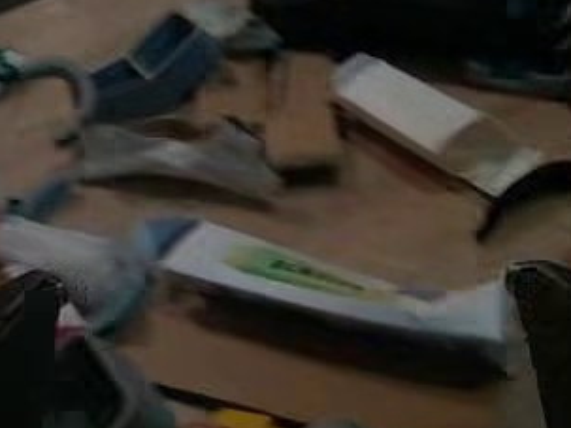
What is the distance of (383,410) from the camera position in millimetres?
250

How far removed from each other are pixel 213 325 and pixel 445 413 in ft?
0.302

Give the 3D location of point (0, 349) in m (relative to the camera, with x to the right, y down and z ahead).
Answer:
(-0.031, 0.015, 0.082)

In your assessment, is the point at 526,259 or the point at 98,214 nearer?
the point at 526,259

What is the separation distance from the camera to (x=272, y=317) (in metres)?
0.291

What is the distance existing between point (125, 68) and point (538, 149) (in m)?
0.239

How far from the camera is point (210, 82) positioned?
0.438m

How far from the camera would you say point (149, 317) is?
0.995ft

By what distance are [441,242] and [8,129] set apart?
0.273 metres

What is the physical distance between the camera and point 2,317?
0.086 m

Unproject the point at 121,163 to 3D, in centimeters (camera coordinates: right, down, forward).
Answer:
(-8.2, -2.5, 37.4)

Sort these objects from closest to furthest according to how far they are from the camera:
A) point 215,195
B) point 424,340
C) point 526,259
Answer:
point 424,340 < point 526,259 < point 215,195

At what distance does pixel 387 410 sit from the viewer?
25.0 cm

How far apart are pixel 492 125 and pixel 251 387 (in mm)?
162

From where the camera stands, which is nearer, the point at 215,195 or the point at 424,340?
the point at 424,340

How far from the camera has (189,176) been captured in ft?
1.195

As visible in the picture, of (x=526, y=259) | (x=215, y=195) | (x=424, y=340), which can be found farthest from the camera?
(x=215, y=195)

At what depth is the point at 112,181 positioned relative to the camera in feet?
1.274

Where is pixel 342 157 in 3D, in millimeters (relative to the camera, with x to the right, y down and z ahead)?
(27, -28, 379)

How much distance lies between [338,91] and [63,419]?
0.709 ft

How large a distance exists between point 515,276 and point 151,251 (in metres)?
0.219

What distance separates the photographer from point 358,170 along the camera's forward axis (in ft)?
1.211

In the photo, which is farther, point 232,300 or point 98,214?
point 98,214
